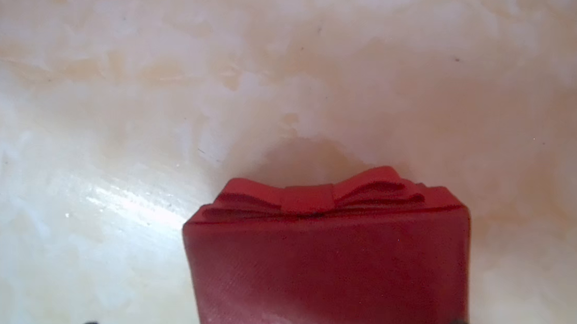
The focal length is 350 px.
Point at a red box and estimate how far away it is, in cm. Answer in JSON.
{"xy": [331, 269], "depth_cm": 10.0}
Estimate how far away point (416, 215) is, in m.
0.097
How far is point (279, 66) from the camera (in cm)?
13.3
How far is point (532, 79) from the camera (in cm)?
12.5
